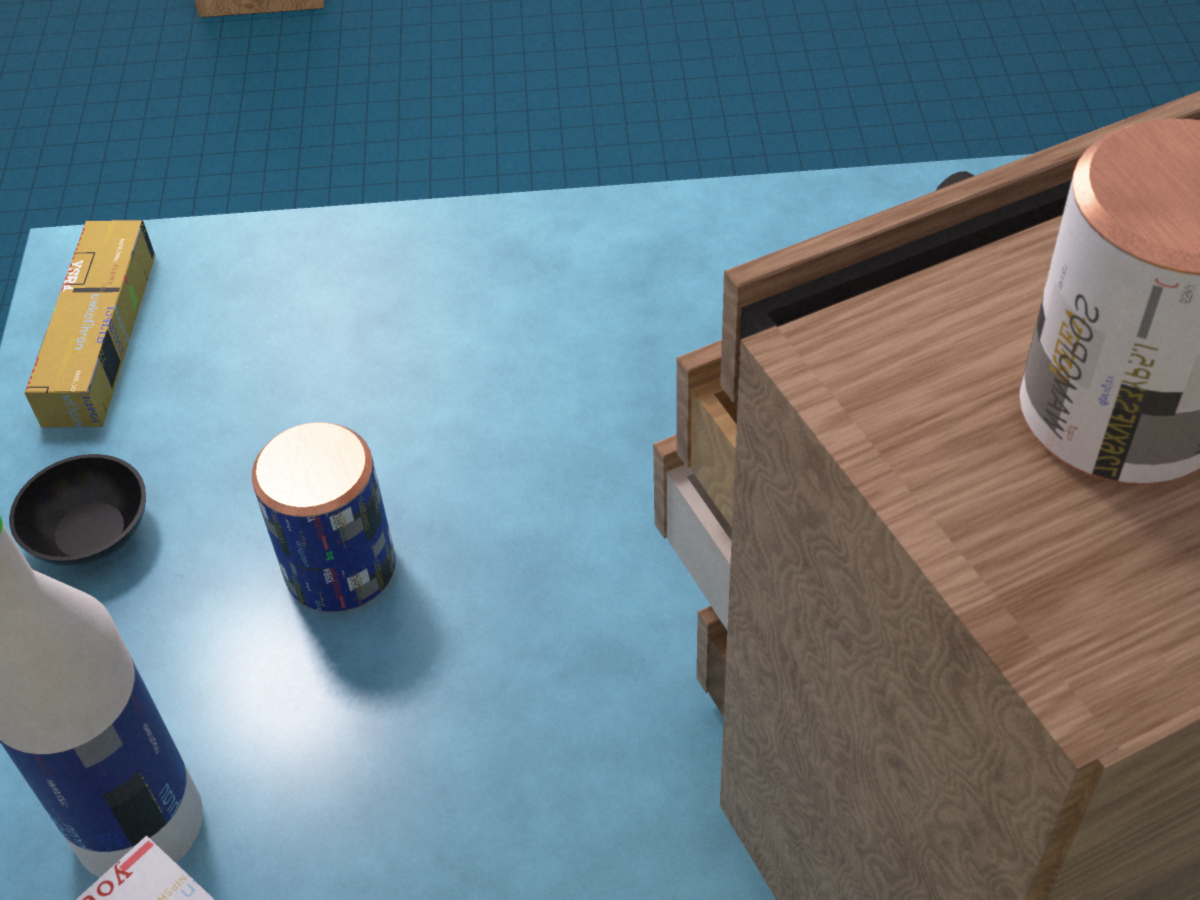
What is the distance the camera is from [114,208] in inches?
86.52

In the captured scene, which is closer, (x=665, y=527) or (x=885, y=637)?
(x=885, y=637)

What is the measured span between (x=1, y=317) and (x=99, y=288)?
1.009 m

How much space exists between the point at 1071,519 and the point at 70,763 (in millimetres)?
513

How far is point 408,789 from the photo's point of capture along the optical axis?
0.916 m

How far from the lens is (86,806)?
0.813 m

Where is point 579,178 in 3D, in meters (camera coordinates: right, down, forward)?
(-0.029, -0.388, 2.201)

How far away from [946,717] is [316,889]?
45.7 cm

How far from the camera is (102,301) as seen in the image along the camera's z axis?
1.141m

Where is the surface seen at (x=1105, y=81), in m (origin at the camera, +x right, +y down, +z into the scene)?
(0.754, -0.550, 2.298)

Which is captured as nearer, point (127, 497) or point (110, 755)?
point (110, 755)

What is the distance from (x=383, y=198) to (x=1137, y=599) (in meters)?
1.788

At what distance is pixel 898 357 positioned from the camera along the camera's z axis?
23.40 inches

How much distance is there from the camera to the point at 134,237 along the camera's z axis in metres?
1.186

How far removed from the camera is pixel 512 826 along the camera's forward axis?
0.898m

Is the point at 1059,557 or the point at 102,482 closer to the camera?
the point at 1059,557

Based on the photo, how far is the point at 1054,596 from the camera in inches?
20.50

